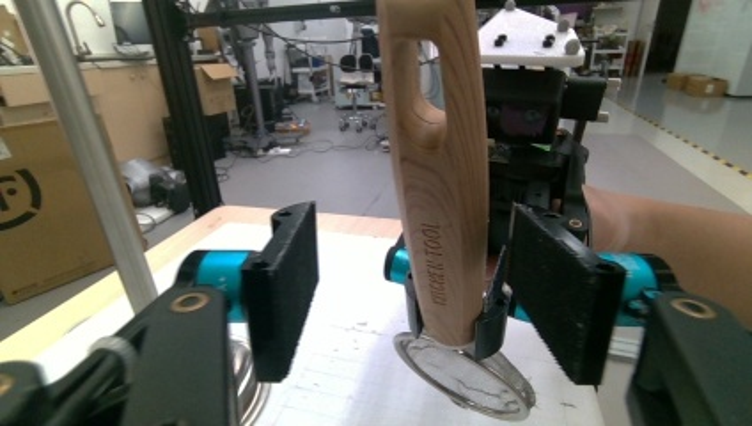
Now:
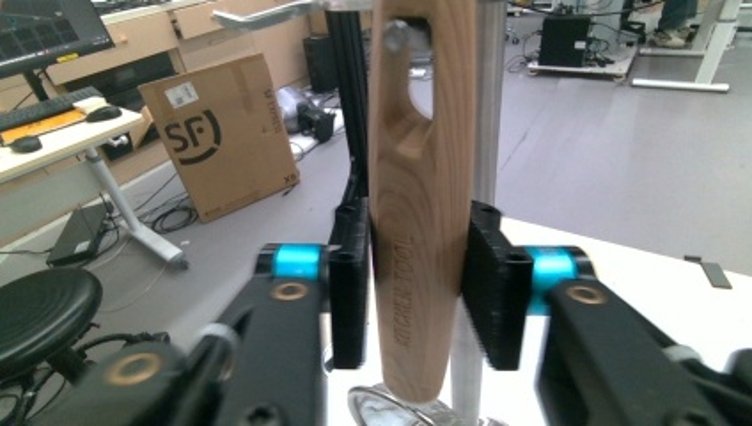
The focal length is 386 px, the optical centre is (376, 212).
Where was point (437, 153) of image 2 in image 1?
moved
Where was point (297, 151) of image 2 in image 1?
[146, 222]
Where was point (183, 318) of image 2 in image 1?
out of view
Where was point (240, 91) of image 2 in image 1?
[70, 151]
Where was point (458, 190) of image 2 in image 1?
moved
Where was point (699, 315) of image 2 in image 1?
hidden
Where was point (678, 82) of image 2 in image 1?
hidden
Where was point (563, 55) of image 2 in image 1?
hidden
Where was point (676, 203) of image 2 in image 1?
hidden
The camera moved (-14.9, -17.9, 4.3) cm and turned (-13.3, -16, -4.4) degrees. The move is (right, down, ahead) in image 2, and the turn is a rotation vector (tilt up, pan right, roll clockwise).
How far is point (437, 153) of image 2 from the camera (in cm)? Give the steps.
In image 1: it moved, so can't triangulate
Depth ≈ 8.4 cm
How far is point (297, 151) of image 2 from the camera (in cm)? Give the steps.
In image 1: (146, 222)
Lens distortion: small
Corrected for the turn = (146, 222) rotated by (13.3, 16, 4.4) degrees = (274, 122)
Disparity in y = 122 − 151 = -29 px
Pixels from centre = 122 − 212 = -90 px
Depth = (focal length × move down − pixels from centre × move ahead) / disparity = (386 × (-17.9) − (-90) × 4.3) / (-29) = (-6909.4 − (-387)) / (-29) = -6522.4 / (-29) = 224.9 cm
